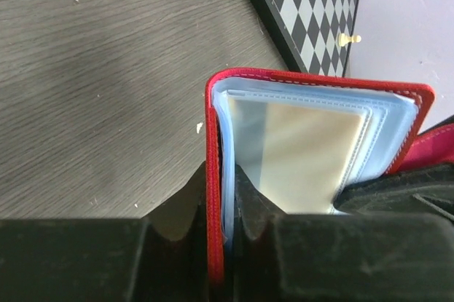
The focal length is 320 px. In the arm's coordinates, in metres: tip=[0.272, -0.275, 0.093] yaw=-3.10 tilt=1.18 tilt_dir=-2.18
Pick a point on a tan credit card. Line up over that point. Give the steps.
Tan credit card: pixel (310, 153)
Where the gripper would land: (113, 154)
Error right in the image ≈ 0.014 m
Error up in the image ≈ 0.007 m
Image right, in the arm's axes = (cos(yaw), sin(yaw)) = (cos(-3.10), sin(-3.10)) = (-0.999, -0.042)
Image up, in the arm's axes = (-sin(yaw), cos(yaw)) = (0.042, -0.999)
Move = error right · image right + error up · image up = 0.014 · (-0.999, -0.042) + 0.007 · (0.042, -0.999) = (-0.014, -0.008) m
Goal = tip + move = (0.272, -0.275) + (-0.014, -0.008) = (0.258, -0.283) m
Length of the move = √((-0.014)² + (-0.008)²) = 0.016 m
Lined up before the move (within 0.02 m)? 0.016 < 0.02, so yes
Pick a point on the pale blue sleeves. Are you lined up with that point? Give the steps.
Pale blue sleeves: pixel (235, 109)
Where the gripper would land: (113, 154)
Error right in the image ≈ -0.012 m, ignoring height (the point only appears right of the landing spot because of the viewpoint)
Error up in the image ≈ 0.027 m
Image right, in the arm's axes = (cos(yaw), sin(yaw)) = (cos(-3.10), sin(-3.10)) = (-0.999, -0.042)
Image up, in the arm's axes = (-sin(yaw), cos(yaw)) = (0.042, -0.999)
Move = error right · image right + error up · image up = -0.012 · (-0.999, -0.042) + 0.027 · (0.042, -0.999) = (0.013, -0.026) m
Goal = tip + move = (0.272, -0.275) + (0.013, -0.026) = (0.285, -0.301) m
Length of the move = √(0.013² + (-0.026)²) = 0.029 m
Lined up (within 0.02 m)? 0.029 ≥ 0.02, so no
